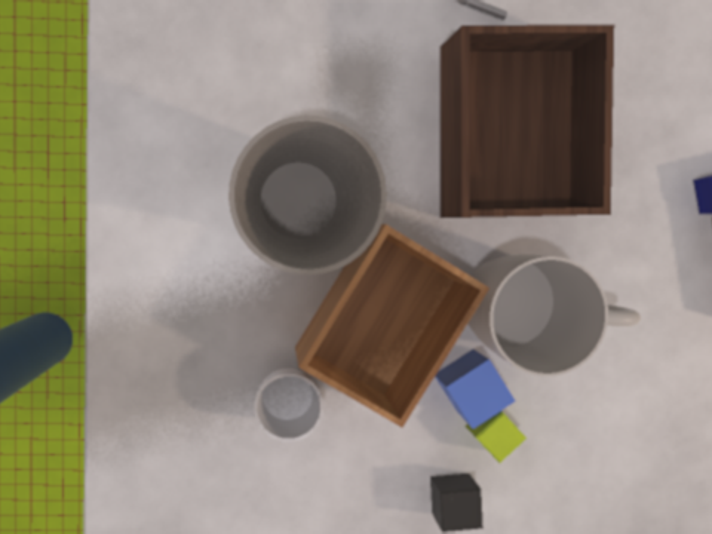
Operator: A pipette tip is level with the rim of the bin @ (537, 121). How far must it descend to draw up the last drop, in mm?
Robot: 47 mm
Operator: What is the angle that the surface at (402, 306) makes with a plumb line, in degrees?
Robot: 90°
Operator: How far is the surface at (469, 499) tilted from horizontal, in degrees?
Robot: 1°
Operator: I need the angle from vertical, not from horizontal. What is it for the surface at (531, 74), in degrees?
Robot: 90°
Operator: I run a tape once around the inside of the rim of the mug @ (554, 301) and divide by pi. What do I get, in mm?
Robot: 71 mm
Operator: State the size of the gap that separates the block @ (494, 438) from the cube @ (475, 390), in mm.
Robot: 6 mm
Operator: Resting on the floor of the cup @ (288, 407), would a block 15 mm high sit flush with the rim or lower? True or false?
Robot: True
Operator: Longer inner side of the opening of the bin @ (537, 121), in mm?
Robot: 110 mm
